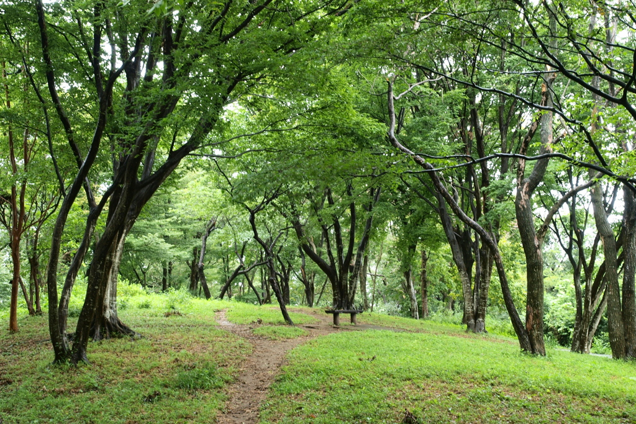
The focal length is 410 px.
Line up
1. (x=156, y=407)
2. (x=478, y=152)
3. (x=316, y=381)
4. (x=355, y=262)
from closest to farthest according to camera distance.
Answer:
1. (x=156, y=407)
2. (x=316, y=381)
3. (x=478, y=152)
4. (x=355, y=262)

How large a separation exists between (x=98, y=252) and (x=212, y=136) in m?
4.70

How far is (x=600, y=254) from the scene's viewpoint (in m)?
21.0

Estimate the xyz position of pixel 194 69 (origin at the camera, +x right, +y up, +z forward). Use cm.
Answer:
(-207, 240, 683)

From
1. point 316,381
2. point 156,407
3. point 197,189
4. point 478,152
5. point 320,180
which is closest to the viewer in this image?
point 156,407

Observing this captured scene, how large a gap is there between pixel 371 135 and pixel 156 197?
8.63 meters

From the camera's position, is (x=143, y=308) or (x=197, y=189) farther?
(x=197, y=189)

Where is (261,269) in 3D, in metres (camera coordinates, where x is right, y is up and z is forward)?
(-4.01, -4.03, 28.59)

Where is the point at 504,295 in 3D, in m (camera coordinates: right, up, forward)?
(4.10, -1.85, 8.95)

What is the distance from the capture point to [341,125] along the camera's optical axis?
381 inches

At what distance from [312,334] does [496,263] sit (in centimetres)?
565

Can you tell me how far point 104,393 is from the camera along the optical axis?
5.76m

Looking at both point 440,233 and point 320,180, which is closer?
point 320,180

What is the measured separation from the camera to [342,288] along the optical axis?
16109mm

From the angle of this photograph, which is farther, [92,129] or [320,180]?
[320,180]

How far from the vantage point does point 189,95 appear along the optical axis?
692 cm

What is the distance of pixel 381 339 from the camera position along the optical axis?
10.2 m

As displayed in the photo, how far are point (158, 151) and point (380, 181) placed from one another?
600 cm

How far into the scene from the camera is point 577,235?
13.1 meters

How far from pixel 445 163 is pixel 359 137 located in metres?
2.73

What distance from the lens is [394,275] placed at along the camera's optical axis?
1108 inches

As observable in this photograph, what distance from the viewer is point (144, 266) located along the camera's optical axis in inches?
1171

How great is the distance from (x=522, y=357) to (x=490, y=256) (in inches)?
296
